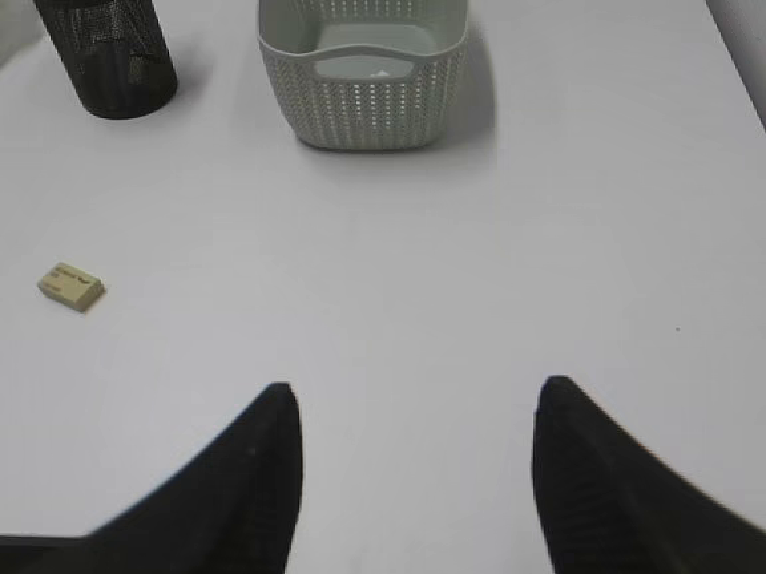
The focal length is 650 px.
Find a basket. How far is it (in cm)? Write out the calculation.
Location: (365, 72)
Edges: (269, 75), (460, 75)
Apparent span = 460 − 269 = 191 px
Actual span ≈ 12.9 cm
Distance from the camera = focal length × actual span ÷ apparent span = 650 × 12.9 ÷ 191 = 43.9 cm
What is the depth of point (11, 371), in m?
0.371
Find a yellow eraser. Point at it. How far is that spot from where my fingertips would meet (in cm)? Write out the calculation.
Where the fingertips would meet: at (422, 431), depth ≈ 12.1 cm
Yellow eraser: at (67, 285), depth ≈ 39.7 cm
Ahead = object depth − fingertip depth = 39.7 − 12.1 = 27.6 cm
Right of the fingertips ≈ -21.7 cm
Down from the fingertips ≈ -3.1 cm
Distance = √(ahead² + right² + down²) = √(27.6² + (-21.7)² + (-3.1)²) = 35.2 cm
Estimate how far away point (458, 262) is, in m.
0.424
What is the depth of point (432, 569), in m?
0.308
